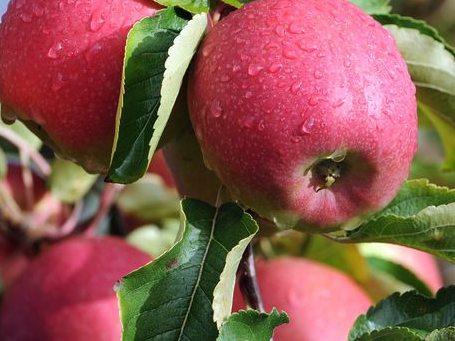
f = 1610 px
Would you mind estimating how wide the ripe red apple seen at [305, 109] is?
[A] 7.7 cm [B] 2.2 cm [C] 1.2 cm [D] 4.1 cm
A
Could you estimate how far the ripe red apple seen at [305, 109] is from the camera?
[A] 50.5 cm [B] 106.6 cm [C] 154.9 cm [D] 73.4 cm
A
